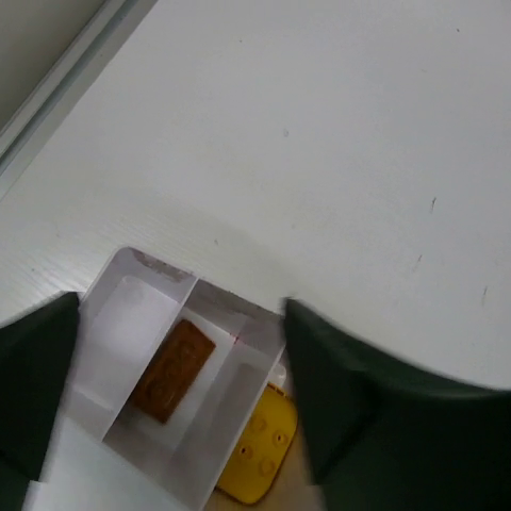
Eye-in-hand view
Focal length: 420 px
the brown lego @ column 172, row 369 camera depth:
28 centimetres
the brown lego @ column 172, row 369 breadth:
3 centimetres
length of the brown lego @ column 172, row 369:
7 centimetres
